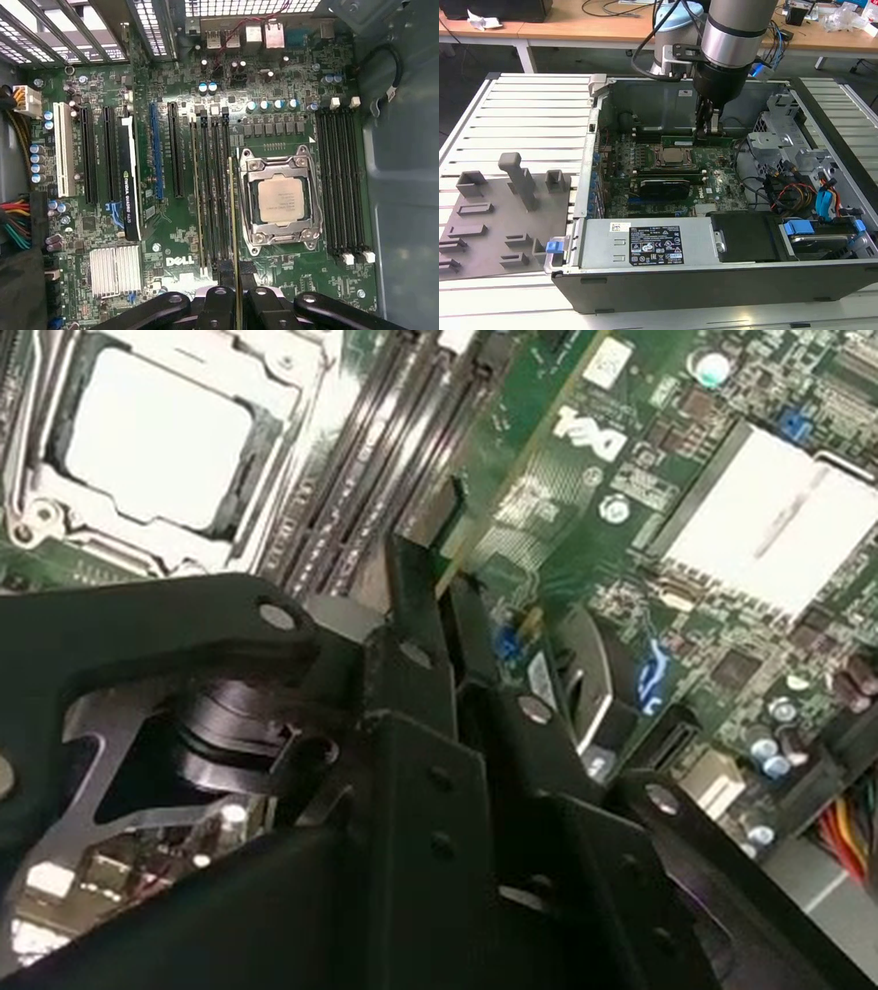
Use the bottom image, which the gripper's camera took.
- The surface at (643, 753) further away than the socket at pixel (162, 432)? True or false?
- true
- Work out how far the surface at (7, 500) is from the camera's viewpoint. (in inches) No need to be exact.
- Maybe 10 in.
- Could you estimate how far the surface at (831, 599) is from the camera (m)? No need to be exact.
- The surface at (831, 599) sits about 0.28 m away.
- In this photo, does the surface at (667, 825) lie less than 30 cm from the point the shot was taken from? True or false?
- true
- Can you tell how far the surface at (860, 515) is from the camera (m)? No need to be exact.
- The camera is 0.25 m from the surface at (860, 515).
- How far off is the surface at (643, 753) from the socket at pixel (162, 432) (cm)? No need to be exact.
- It's about 18 cm.
